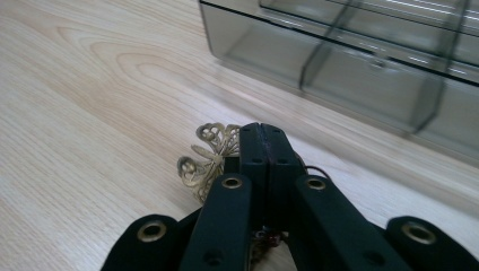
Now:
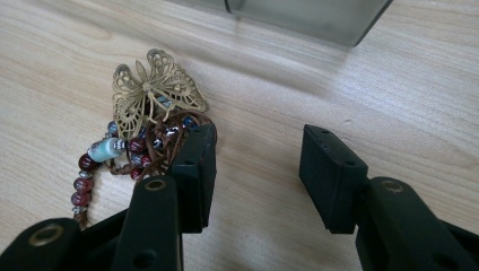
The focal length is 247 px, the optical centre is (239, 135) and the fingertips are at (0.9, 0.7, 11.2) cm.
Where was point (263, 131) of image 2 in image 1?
out of view
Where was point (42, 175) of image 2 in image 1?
out of view
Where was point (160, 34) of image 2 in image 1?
[323, 137]
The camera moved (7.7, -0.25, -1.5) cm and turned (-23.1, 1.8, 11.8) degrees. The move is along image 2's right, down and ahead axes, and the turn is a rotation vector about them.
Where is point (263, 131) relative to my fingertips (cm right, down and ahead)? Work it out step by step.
Same point in image 1: out of view, so can't triangulate
Depth ≈ 12.0 cm
Right of the camera = (x - centre x) · depth / focal length = (263 - 239) · 12.0 / 247 = 1.2 cm
Down from the camera = (y - centre y) · depth / focal length = (131 - 135) · 12.0 / 247 = -0.2 cm
Offset = (right, down, depth) - fingertips = (1.2, -0.2, 12.0) - (0.9, 0.7, 11.2) = (0.3, -0.9, 0.8) cm
Would the fingertips close on that exact spot? maybe
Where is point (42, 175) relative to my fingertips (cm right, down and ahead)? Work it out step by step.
Same point in image 1: out of view, so can't triangulate
Depth ≈ 13.0 cm
Right of the camera ≈ -10.5 cm
Down from the camera ≈ 2.2 cm
Offset = (right, down, depth) - fingertips = (-10.5, 2.2, 13.0) - (0.9, 0.7, 11.2) = (-11.4, 1.5, 1.8) cm
Would the fingertips close on that exact spot? no
